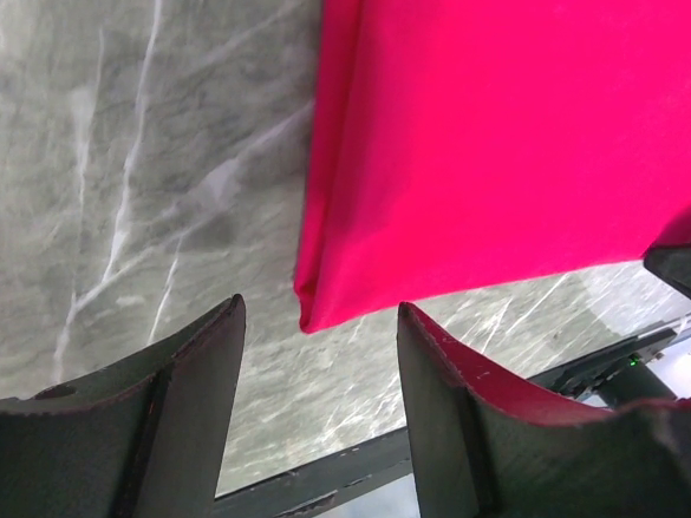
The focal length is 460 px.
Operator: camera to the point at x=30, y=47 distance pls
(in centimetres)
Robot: Approximately 9.9 centimetres.
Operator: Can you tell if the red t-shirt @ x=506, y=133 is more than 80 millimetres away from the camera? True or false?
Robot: True.
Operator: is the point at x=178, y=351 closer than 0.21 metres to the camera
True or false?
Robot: True.
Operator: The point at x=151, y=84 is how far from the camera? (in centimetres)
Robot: Approximately 11.6 centimetres.
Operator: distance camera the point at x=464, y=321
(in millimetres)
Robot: Approximately 295 millimetres.
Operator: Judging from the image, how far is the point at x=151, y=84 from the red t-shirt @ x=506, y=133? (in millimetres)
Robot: Approximately 121 millimetres.
